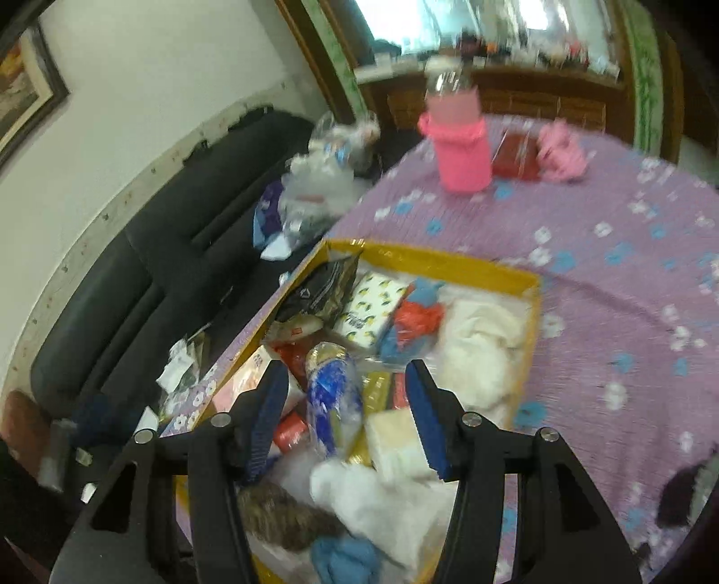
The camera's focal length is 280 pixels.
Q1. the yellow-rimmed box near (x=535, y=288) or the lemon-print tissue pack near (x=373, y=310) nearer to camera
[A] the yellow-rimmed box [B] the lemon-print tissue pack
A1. A

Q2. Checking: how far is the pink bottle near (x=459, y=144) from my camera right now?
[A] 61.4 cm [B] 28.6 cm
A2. B

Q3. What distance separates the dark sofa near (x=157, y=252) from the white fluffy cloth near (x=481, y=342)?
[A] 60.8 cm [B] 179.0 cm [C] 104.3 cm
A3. C

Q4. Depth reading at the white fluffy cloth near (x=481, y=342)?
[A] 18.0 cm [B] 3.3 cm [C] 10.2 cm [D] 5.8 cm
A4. A

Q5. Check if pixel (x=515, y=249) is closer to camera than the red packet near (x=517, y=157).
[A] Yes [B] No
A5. A

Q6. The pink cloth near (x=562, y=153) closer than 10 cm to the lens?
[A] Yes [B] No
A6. B

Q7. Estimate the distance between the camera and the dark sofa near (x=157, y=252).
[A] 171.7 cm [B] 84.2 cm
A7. B

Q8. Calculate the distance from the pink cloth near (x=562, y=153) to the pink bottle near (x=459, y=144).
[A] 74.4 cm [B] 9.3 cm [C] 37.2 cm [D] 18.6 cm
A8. D

